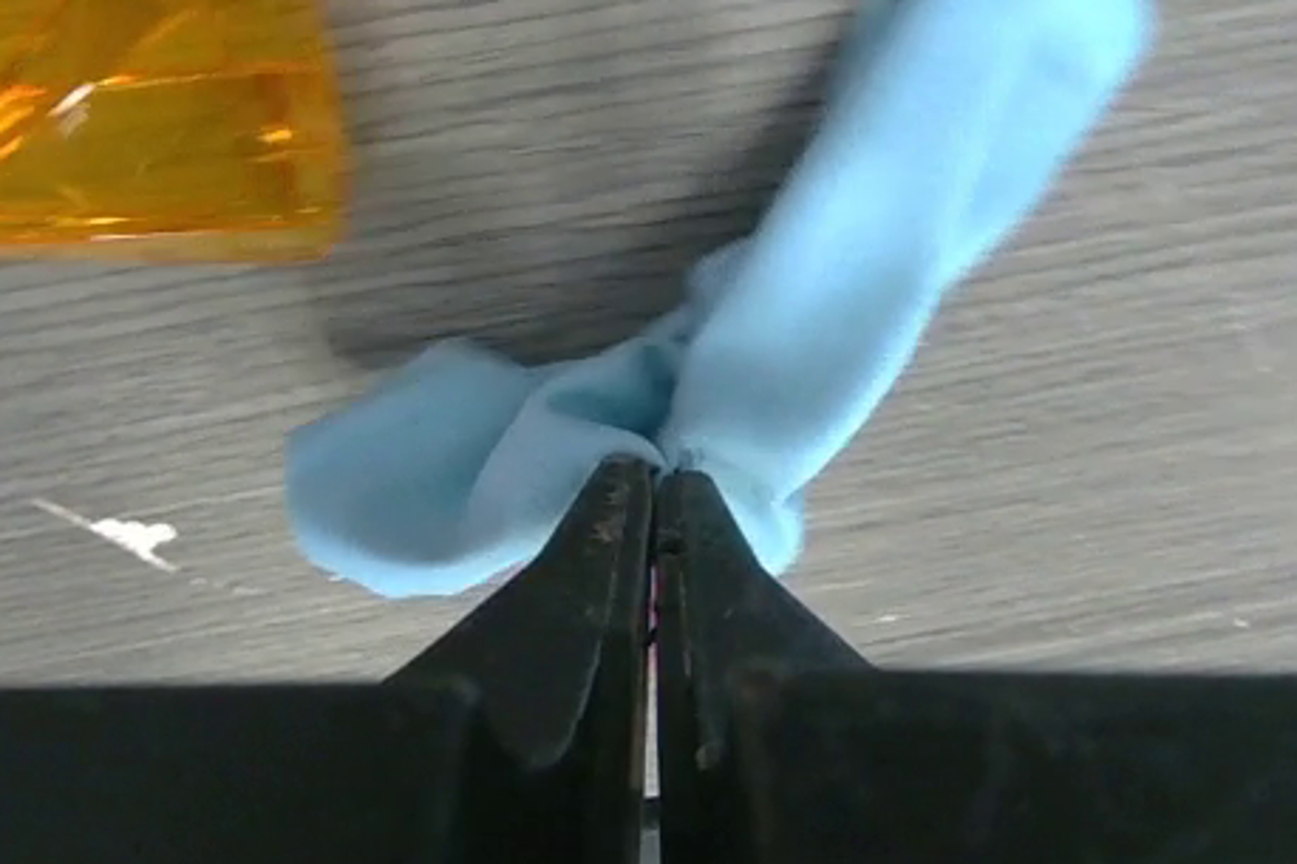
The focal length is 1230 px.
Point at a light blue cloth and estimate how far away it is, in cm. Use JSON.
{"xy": [440, 474], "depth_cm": 16.6}
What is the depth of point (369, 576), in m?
0.17
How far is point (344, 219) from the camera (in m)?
0.16
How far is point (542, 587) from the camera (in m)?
0.10
